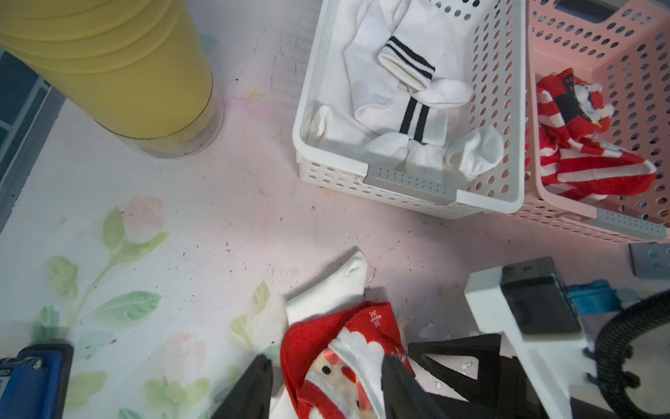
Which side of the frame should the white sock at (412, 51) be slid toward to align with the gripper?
left
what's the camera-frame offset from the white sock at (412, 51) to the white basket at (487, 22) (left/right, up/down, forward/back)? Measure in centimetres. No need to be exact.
right 9; up 3; back 1
